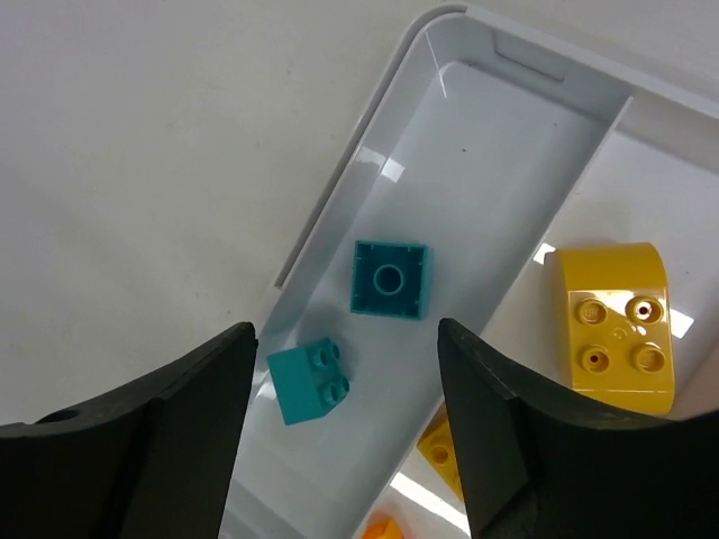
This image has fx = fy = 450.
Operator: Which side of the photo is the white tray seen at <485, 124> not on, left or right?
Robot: Left
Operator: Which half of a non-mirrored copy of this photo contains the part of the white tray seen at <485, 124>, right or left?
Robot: Right
